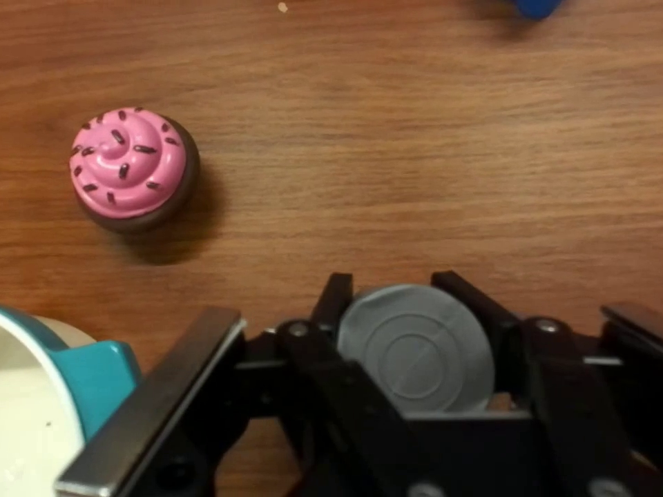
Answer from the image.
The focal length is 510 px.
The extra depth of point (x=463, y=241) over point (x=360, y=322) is three inches.
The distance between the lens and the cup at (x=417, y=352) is five inches.
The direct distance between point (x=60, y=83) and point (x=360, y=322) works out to eight inches.
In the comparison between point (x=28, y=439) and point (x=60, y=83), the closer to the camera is point (x=28, y=439).
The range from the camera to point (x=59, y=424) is eight inches.
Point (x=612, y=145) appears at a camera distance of nine inches.
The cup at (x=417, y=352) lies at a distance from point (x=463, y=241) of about four inches.
